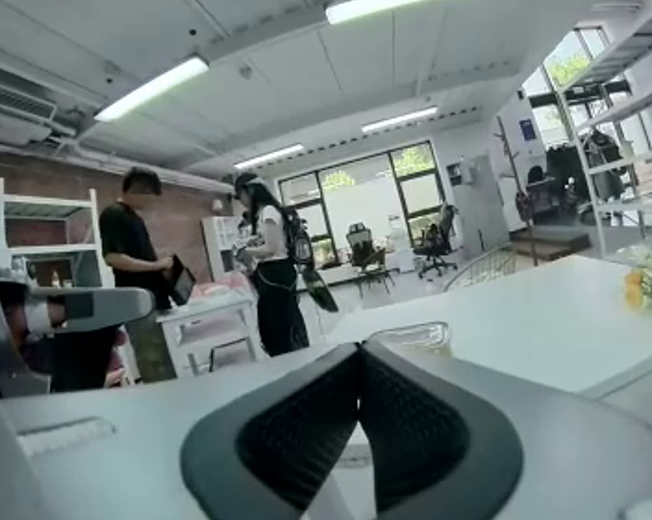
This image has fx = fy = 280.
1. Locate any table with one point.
589,308
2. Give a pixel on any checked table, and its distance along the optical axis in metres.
Not in frame.
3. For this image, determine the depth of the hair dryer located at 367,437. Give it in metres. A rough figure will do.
Not in view.
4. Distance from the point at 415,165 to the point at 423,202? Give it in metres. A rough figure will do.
About 0.7 m.
